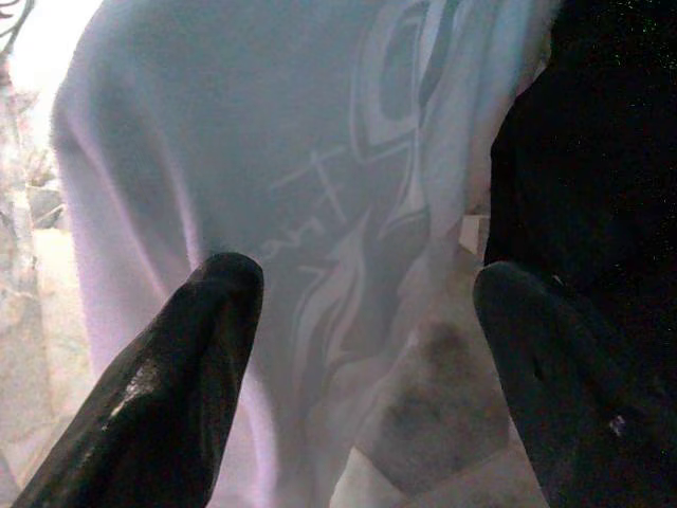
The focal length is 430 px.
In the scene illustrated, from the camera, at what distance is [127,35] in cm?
8.0

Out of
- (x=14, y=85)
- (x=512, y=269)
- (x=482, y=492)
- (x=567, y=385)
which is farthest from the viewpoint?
(x=14, y=85)

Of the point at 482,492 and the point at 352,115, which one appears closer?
the point at 352,115

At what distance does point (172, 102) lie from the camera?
0.089 metres

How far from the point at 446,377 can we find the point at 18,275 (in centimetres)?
82.6

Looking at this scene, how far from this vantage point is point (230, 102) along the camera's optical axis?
0.102 meters

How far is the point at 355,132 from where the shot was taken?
184 millimetres

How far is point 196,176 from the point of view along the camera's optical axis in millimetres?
97

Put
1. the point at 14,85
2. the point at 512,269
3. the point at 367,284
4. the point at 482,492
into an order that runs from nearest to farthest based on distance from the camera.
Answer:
the point at 512,269
the point at 367,284
the point at 482,492
the point at 14,85

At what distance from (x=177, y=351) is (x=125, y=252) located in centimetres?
4.8

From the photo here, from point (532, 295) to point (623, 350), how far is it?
0.019 metres

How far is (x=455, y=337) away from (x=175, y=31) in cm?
75.8

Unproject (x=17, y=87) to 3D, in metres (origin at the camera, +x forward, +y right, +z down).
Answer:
(1.070, -0.816, -0.419)

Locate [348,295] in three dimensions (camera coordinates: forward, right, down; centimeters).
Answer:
(23.6, 0.4, 2.3)

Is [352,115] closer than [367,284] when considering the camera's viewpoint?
Yes

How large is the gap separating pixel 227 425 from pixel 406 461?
66.7 cm

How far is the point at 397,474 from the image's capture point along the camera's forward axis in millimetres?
657

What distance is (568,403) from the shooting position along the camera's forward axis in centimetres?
6.6

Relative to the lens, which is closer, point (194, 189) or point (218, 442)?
point (218, 442)

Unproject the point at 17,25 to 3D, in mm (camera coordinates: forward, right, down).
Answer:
(1200, -912, -641)

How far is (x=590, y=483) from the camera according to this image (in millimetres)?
61

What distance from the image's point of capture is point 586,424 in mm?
62

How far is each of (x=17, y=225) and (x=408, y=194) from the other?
36.66 inches
